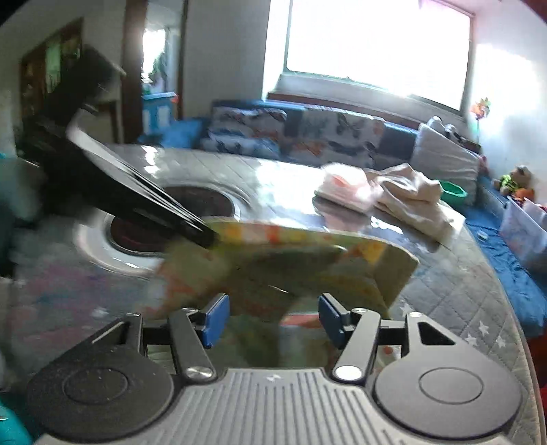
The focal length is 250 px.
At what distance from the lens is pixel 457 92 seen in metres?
1.949

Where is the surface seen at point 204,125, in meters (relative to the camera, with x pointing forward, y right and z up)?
(1.873, -0.561, 0.906)

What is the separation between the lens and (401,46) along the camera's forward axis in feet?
6.188

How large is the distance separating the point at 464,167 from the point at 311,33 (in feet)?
6.733

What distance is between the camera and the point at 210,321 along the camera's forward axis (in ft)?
0.305

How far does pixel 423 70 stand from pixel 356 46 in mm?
790

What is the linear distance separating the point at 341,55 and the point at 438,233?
103.65 inches

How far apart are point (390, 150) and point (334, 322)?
1.965 m

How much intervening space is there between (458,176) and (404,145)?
0.487m

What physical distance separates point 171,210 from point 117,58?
309.0 cm

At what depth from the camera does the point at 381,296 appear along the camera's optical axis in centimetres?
20.9

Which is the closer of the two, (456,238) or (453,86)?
(456,238)

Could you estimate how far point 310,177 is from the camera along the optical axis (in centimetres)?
59.4

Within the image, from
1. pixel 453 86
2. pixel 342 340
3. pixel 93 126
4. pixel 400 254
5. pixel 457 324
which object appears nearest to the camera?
pixel 342 340

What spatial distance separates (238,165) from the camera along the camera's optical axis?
62.7 centimetres

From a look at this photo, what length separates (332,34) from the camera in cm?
202.3

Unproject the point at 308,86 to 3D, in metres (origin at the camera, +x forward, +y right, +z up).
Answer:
(2.263, 0.357, 1.538)

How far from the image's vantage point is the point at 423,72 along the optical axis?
6.472 ft

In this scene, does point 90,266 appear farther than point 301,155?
No

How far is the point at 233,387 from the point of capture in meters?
0.051

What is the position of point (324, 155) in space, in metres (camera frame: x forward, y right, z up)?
(1.752, 0.369, 0.584)

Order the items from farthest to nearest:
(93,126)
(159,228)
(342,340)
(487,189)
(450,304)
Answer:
(93,126) > (487,189) > (450,304) > (159,228) > (342,340)
